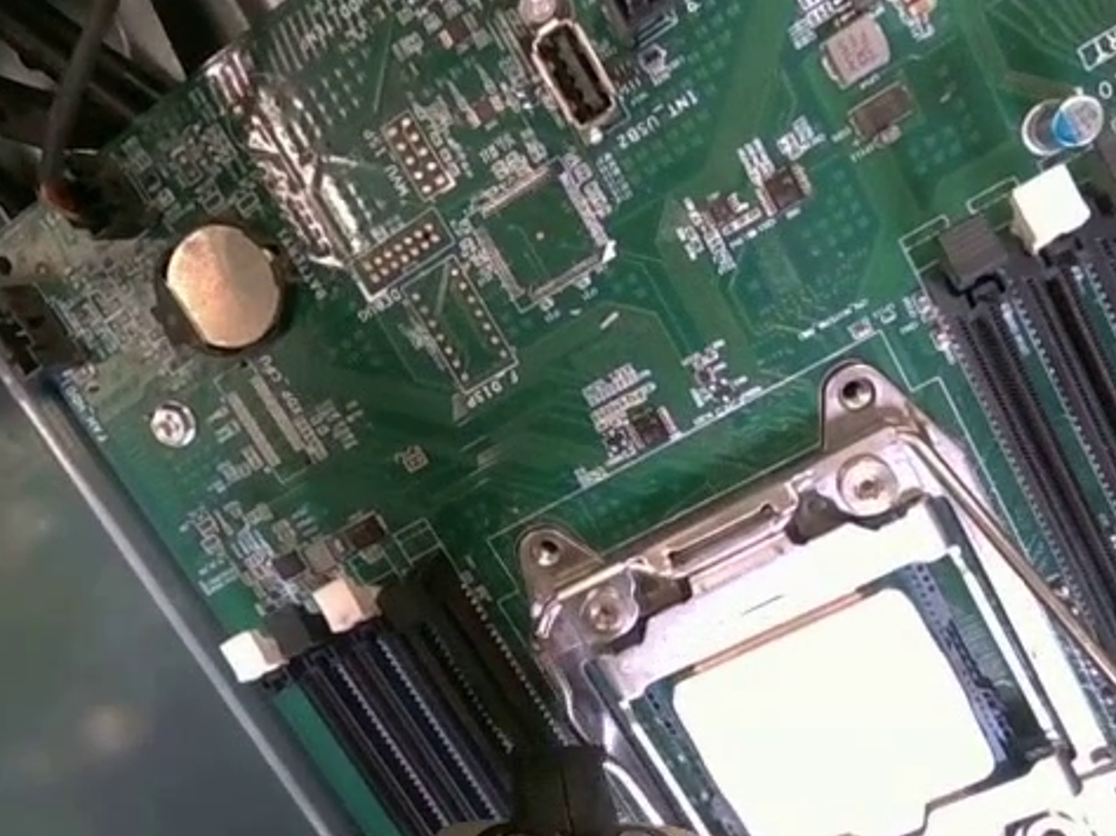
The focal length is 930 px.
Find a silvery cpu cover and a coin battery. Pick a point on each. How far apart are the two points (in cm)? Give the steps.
Silvery cpu cover: pixel (740, 556), depth ≈ 14.8 cm
Coin battery: pixel (227, 286), depth ≈ 15.0 cm
Difference across the image ≈ 9.3 cm
Depth difference = 15.0 − 14.8 = 0.2 cm
Distance = √(difference across the image² + depth difference²) = √(9.3² + 0.2²) = 9.3 cm
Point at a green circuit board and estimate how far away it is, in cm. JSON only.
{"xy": [667, 385], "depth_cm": 14.8}
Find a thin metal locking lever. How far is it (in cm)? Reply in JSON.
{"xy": [1107, 674], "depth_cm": 14.6}
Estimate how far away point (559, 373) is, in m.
0.150
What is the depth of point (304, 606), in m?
0.154
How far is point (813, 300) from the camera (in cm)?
14.0
